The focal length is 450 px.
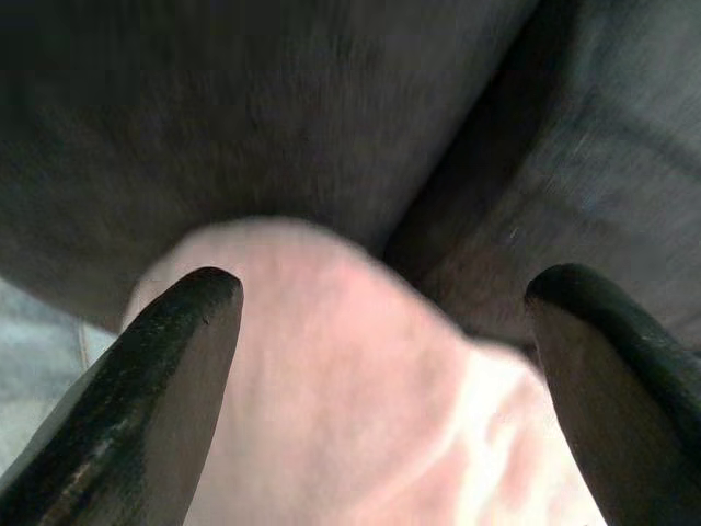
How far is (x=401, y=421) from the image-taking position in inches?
5.54

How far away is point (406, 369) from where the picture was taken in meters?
0.152

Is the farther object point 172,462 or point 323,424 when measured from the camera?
point 323,424

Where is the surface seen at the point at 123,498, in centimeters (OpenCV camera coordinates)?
(-2.8, 3.0, 5.4)

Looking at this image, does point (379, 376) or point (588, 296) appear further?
point (379, 376)

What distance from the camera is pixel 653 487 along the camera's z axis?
0.202 feet

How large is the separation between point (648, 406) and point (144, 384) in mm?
71

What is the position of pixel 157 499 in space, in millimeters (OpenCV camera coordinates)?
(-28, 35, 62)

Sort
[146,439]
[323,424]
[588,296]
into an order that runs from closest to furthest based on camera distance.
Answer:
[146,439] < [588,296] < [323,424]

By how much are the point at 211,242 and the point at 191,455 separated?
11.8cm

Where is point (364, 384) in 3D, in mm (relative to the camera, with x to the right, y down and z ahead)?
(4, 43, 147)

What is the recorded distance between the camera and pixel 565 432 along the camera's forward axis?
0.087 meters

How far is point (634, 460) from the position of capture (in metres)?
0.065

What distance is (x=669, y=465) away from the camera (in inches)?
2.29

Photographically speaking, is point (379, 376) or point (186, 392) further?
point (379, 376)

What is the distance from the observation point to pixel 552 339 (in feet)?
0.296

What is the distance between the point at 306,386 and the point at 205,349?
7.4 centimetres

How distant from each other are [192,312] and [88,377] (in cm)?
1.9

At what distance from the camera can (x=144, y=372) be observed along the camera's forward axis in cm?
6.2

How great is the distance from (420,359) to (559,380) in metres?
0.070

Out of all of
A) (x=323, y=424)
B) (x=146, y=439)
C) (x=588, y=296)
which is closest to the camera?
(x=146, y=439)

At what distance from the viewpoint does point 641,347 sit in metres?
0.067

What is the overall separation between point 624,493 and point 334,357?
0.096 m
